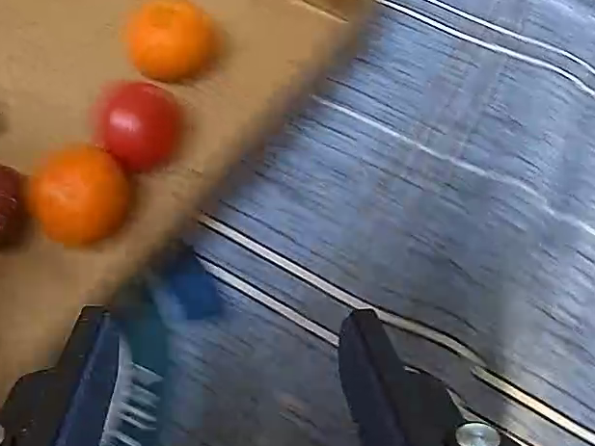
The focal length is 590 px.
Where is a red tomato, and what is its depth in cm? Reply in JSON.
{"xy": [139, 118], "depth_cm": 20.4}
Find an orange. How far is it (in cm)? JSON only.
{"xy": [80, 192], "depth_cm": 18.5}
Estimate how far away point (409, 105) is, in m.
0.233
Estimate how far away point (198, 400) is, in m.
0.173
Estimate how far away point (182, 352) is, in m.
0.182
